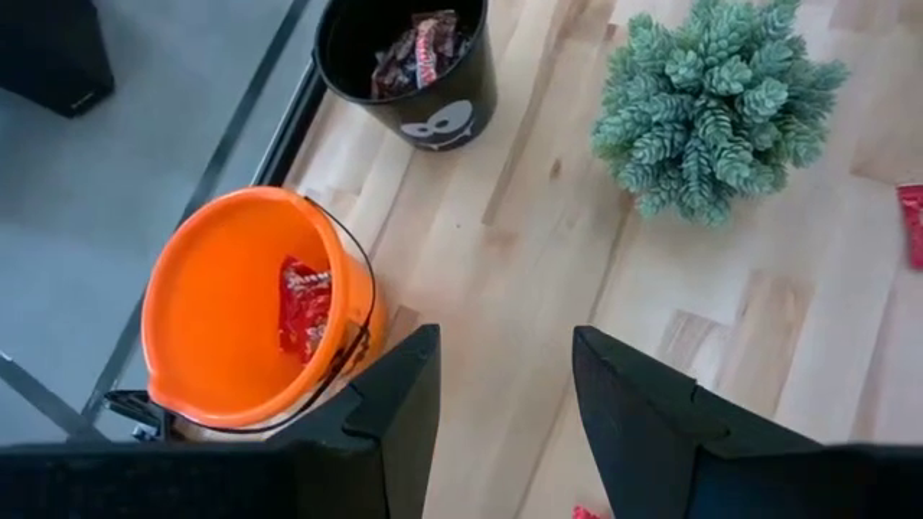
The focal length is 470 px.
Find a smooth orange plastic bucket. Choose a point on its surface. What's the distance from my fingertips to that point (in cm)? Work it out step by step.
Where the fingertips would meet: at (508, 345), depth ≈ 11.0 cm
Smooth orange plastic bucket: at (228, 381), depth ≈ 35.5 cm
Forward = object depth - fingertip depth = 35.5 - 11.0 = 24.5 cm
Right of the fingertips ≈ -19.2 cm
Down from the fingertips ≈ 7.1 cm
Distance = sqrt(forward^2 + right^2 + down^2) = sqrt(24.5^2 + (-19.2)^2 + 7.1^2) = 31.9 cm
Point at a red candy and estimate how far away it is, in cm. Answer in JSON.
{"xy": [306, 286], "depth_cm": 40.4}
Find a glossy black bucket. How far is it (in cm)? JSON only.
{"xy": [437, 116], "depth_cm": 38.3}
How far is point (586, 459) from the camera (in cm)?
35.7
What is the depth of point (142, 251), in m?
1.696
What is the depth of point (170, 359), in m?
0.335
